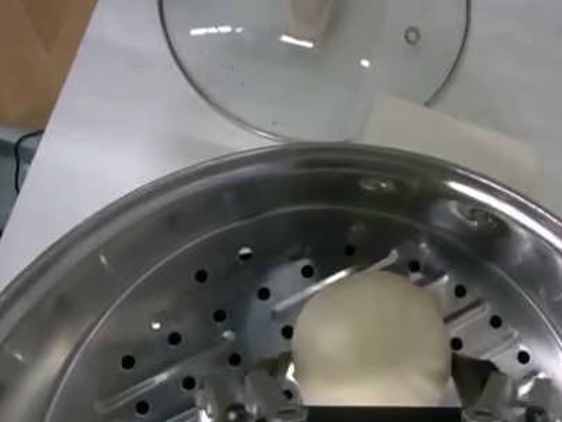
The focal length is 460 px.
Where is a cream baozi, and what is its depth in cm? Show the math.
Position in the image: (368, 335)
Endpoints: (292, 338), (448, 338)
Size in the image = 448 - 292 = 156 px
Physical size ≈ 8.0 cm
Distance = focal length · physical size / size in the image = 460 · 8.0 / 156 = 23.6 cm
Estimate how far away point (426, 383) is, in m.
0.219
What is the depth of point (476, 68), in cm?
42.0
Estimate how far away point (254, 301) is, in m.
0.233
